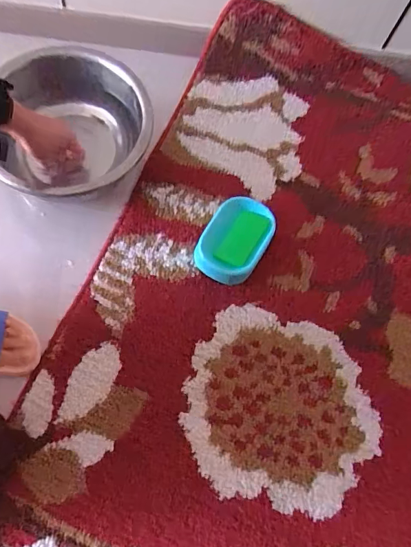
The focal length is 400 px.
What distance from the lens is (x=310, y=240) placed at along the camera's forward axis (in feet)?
2.41

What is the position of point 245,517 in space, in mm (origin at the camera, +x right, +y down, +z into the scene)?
(58, 353, 544)

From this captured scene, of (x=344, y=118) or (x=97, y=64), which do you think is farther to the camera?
(x=344, y=118)

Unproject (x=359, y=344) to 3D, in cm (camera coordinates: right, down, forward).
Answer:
(24.7, 12.1, 68.0)

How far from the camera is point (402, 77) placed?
0.91 metres

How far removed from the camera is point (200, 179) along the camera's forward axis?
2.540 ft

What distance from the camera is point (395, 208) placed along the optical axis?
2.608ft

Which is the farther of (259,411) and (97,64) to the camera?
(97,64)

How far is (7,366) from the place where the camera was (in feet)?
1.86

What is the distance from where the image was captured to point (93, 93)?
746 millimetres

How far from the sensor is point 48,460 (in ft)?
1.75

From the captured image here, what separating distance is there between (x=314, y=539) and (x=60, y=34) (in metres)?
1.01

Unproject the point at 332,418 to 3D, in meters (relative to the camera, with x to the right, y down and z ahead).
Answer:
(0.194, 0.228, 0.624)

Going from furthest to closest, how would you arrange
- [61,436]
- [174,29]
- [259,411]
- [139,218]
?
[174,29], [139,218], [259,411], [61,436]

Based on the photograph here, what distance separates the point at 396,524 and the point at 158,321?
46.1 cm

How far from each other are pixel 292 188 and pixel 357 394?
377 millimetres

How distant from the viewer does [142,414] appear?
58.1 cm

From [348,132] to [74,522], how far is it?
2.742 feet

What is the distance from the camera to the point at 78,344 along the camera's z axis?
609 mm

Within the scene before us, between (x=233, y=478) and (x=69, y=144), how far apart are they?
582mm

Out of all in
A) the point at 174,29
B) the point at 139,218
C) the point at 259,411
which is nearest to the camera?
the point at 259,411

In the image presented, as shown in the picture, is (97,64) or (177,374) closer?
(177,374)

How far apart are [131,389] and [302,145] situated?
1.814ft
